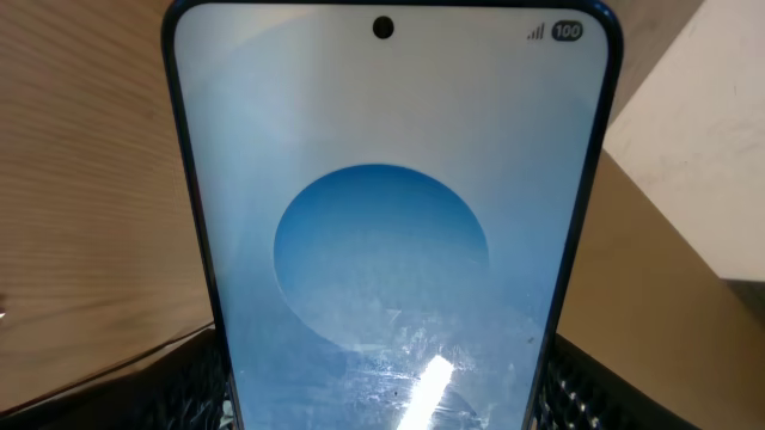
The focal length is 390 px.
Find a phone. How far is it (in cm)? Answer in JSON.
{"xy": [391, 124], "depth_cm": 6.7}
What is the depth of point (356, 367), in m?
0.089
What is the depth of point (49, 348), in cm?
26.4
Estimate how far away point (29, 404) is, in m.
0.330
